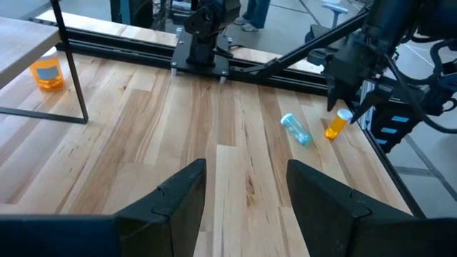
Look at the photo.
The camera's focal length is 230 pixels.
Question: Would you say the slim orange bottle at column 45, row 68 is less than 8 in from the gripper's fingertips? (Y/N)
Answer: N

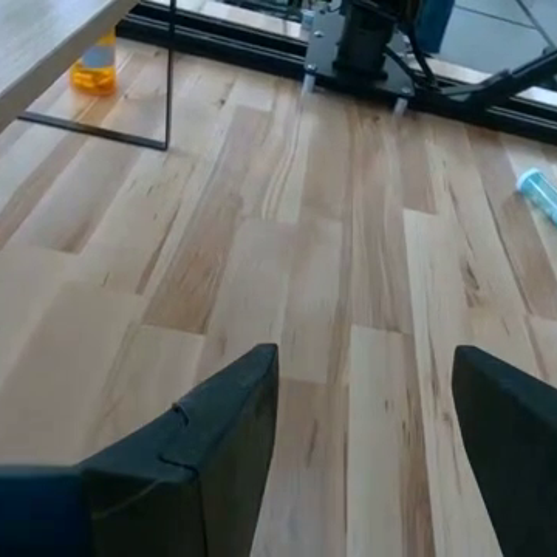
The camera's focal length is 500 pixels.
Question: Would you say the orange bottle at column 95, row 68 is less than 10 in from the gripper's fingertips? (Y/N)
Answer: N

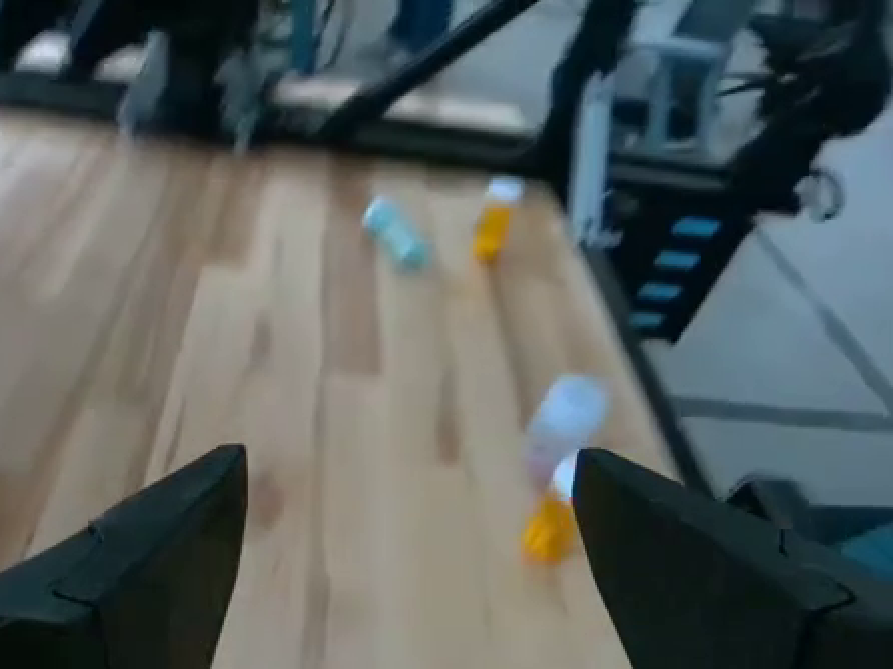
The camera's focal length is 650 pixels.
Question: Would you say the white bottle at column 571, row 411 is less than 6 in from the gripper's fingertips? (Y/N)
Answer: N

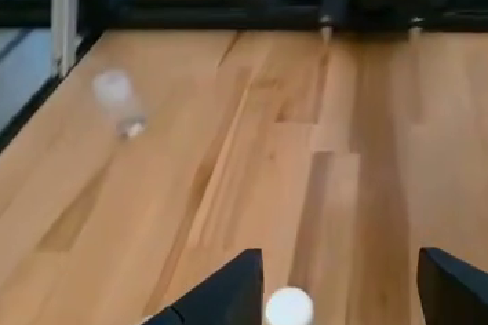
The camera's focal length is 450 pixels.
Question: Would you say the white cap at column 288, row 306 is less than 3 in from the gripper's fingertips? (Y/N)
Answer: N

